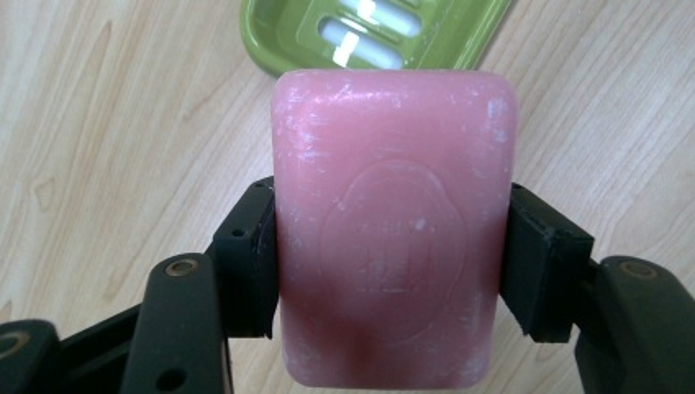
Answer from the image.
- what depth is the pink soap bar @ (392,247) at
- 8.1 centimetres
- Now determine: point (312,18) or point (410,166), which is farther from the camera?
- Point (312,18)
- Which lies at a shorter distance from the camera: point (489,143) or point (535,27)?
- Point (489,143)
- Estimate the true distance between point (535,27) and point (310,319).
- 16.5 centimetres
